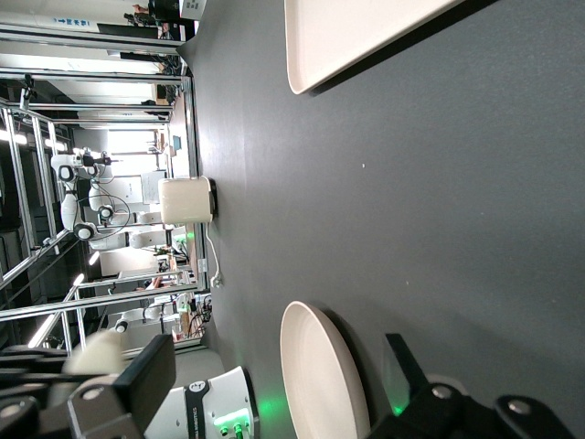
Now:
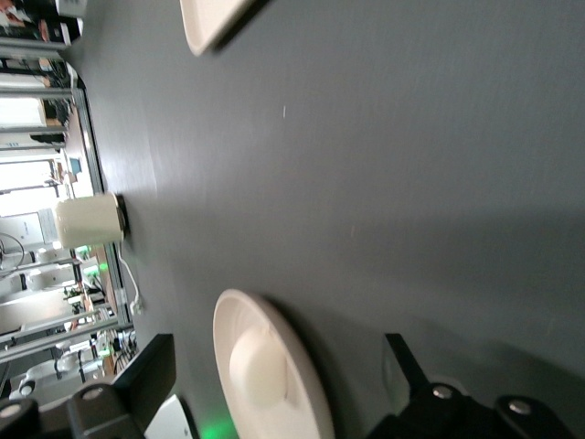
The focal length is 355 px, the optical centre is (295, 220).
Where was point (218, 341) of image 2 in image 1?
[283, 334]
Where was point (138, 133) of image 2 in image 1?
[236, 135]
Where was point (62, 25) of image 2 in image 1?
[182, 25]
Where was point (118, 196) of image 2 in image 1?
[211, 182]
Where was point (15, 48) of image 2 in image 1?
[140, 44]
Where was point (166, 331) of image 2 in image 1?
[239, 309]
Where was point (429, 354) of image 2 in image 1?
hidden
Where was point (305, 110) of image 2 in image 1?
[379, 169]
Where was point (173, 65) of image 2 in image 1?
[273, 90]
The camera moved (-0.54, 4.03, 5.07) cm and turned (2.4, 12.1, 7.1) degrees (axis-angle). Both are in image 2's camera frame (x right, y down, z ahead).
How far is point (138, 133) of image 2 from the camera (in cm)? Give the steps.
Same point in image 1: (236, 135)
Lens distortion: small
Without the rotation = (236, 135) rotated by (-2.4, -12.1, -7.1) degrees = (146, 159)
Shift in y = 159 − 133 = 26 px
Pixels from centre = 159 − 220 = -61 px
Depth = (focal length × move down − pixels from centre × move ahead) ÷ shift = (355 × 4.03 − (-61) × 5.07) ÷ 26 = (1430.65 − (-309.27)) ÷ 26 = 1739.92 ÷ 26 = 66.9 cm
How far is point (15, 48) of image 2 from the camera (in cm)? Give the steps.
Same point in image 1: (140, 44)
Lens distortion: small
Without the rotation = (140, 44) rotated by (-2.4, -12.1, -7.1) degrees = (21, 68)
Shift in y = 68 − 48 = 20 px
Pixels from centre = 68 − 220 = -152 px
Depth = (focal length × move down − pixels from centre × move ahead) ÷ shift = (355 × 4.03 − (-152) × 5.07) ÷ 20 = (1430.65 − (-770.64)) ÷ 20 = 2201.29 ÷ 20 = 110.1 cm
